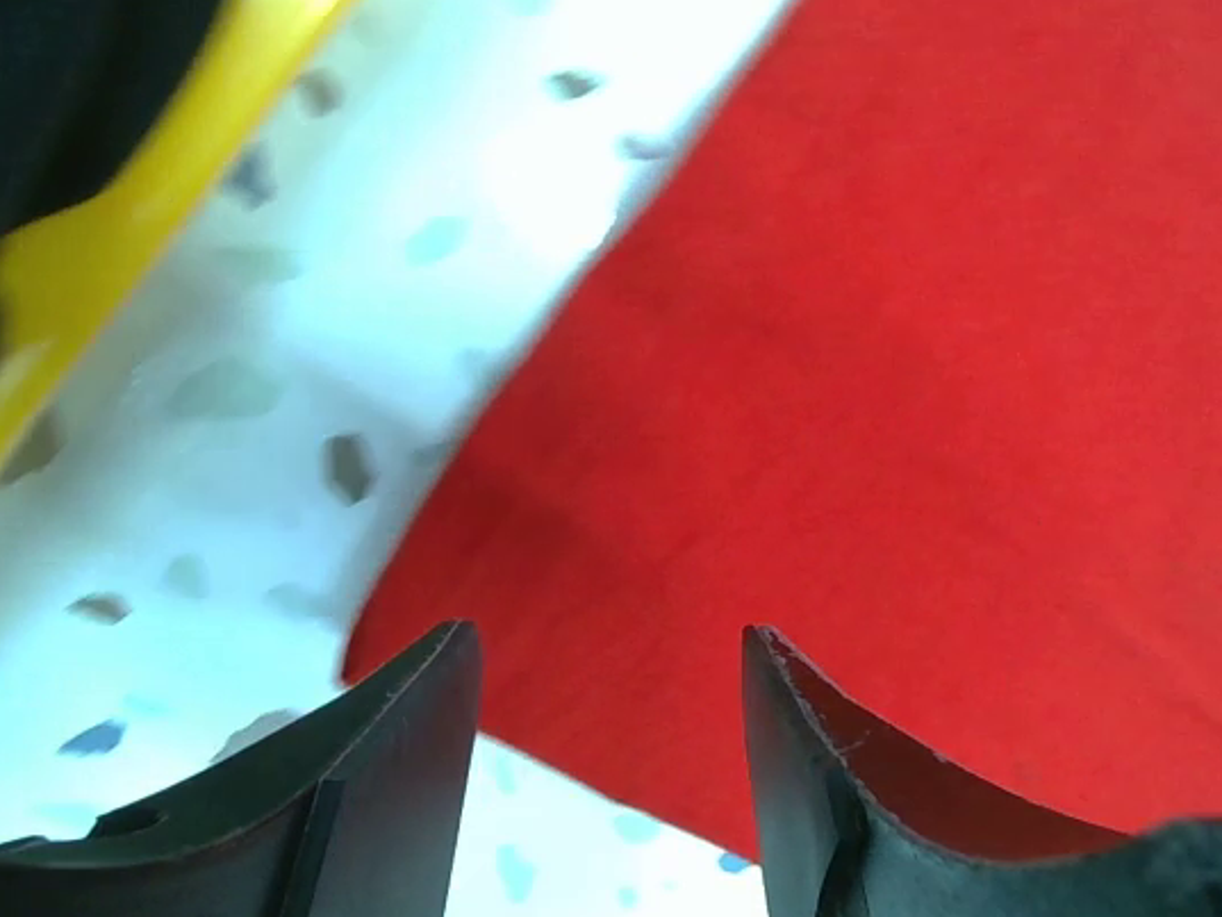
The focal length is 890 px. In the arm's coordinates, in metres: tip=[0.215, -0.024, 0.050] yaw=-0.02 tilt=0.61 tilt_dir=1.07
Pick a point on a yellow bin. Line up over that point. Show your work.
Yellow bin: pixel (62, 274)
Where the gripper would land: (550, 550)
Error right in the picture ≈ -0.064 m
Error up in the picture ≈ 0.062 m
Picture right, in the arm's axes = (cos(yaw), sin(yaw)) = (cos(-0.02), sin(-0.02)) = (1.000, -0.020)
Picture up, in the arm's axes = (-sin(yaw), cos(yaw)) = (0.020, 1.000)
Move = error right × picture right + error up × picture up = -0.064 × (1.000, -0.020) + 0.062 × (0.020, 1.000) = (-0.063, 0.063) m
Goal = tip + move = (0.215, -0.024) + (-0.063, 0.063) = (0.152, 0.039) m
Length of the move = √((-0.063)² + 0.063²) = 0.089 m
Lined up to begin with (within 0.02 m)? 0.089 ≥ 0.02, so no
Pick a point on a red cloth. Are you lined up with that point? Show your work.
Red cloth: pixel (968, 376)
Where the gripper would land: (550, 550)
Error right in the picture ≈ 0.102 m
Error up in the picture ≈ 0.032 m
Picture right, in the arm's axes = (cos(yaw), sin(yaw)) = (cos(-0.02), sin(-0.02)) = (1.000, -0.020)
Picture up, in the arm's axes = (-sin(yaw), cos(yaw)) = (0.020, 1.000)
Move = error right × picture right + error up × picture up = 0.102 × (1.000, -0.020) + 0.032 × (0.020, 1.000) = (0.103, 0.030) m
Goal = tip + move = (0.215, -0.024) + (0.103, 0.030) = (0.318, 0.006) m
Length of the move = √(0.103² + 0.030²) = 0.107 m
Lined up (within 0.02 m)? 0.107 ≥ 0.02, so no
